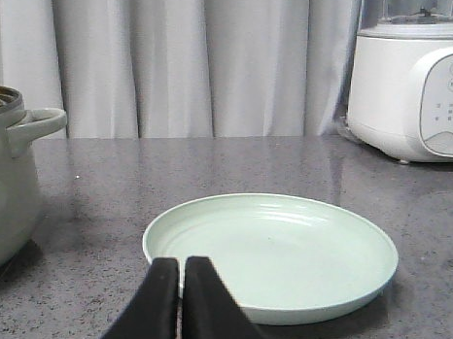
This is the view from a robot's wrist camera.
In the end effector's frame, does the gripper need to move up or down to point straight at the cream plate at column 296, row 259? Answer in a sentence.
In the tool frame, pointing straight at the cream plate at column 296, row 259 requires the gripper to move down.
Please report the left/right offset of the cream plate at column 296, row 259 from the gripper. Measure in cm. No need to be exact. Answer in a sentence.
Laterally, the cream plate at column 296, row 259 lies away from the gripper tips by 10 centimetres to the right.
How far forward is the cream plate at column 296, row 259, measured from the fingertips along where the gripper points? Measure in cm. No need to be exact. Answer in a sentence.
Ignoring sideways offset, the cream plate at column 296, row 259 is ahead of the fingertips along the gripper's axis by 24 centimetres.
